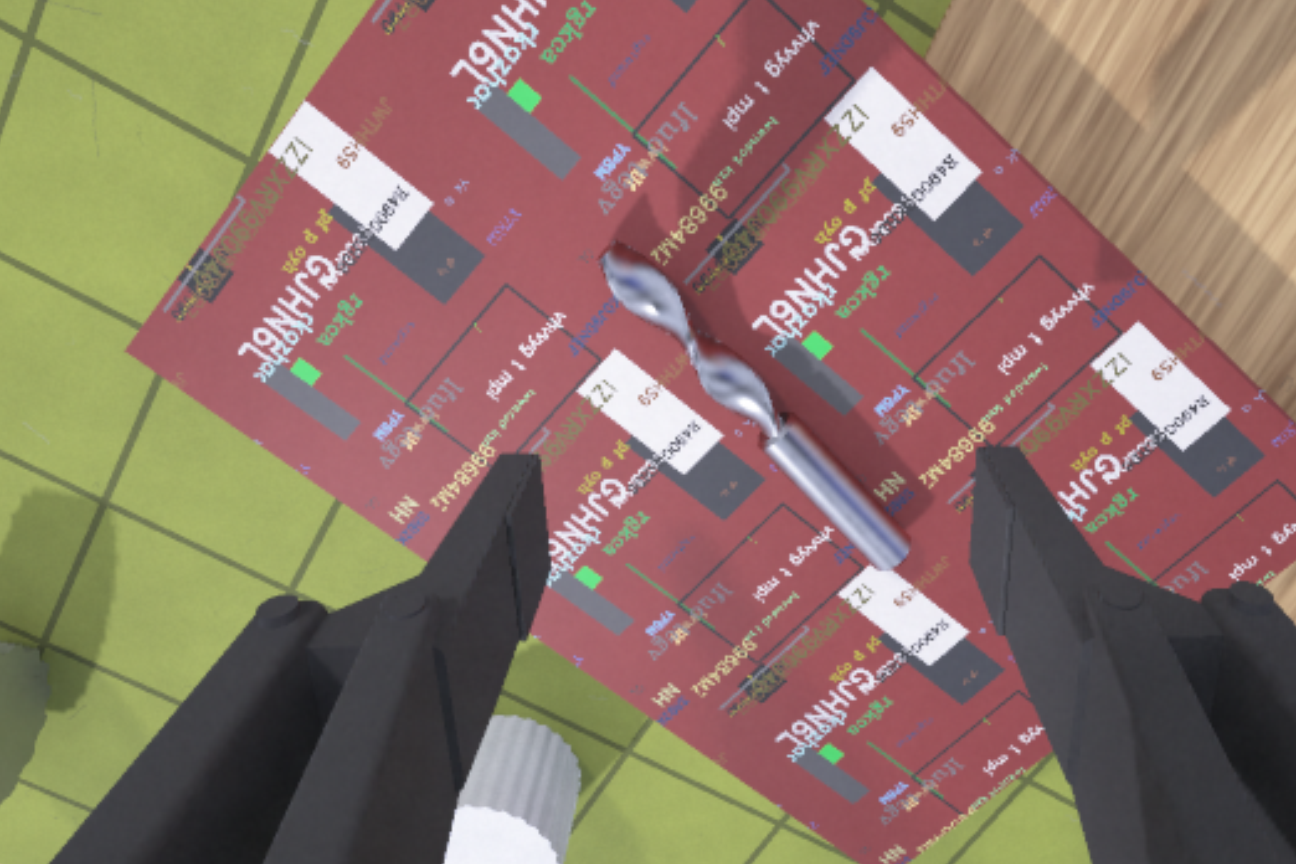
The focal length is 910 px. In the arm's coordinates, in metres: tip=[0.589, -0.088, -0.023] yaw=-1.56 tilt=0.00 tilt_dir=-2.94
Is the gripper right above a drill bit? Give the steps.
Drill bit: at (753, 405)
Where the gripper would land: (756, 423)
Error right in the picture: about 0.000 m
Error up in the picture: about 0.004 m
Picture right, in the arm's axes = (cos(yaw), sin(yaw)) = (cos(-1.56), sin(-1.56)) = (0.011, -1.000)
Picture up, in the arm's axes = (-sin(yaw), cos(yaw)) = (1.000, 0.011)
Move = error right * picture right + error up * picture up = 0.000 * (0.011, -1.000) + 0.004 * (1.000, 0.011) = (0.004, 0.000) m
Goal = tip + move = (0.589, -0.088) + (0.004, 0.000) = (0.593, -0.088) m
Distance to move = sqrt(0.004^2 + 0.000^2) = 0.004 m
Lined up (within 0.02 m)? 0.004 < 0.02, so yes
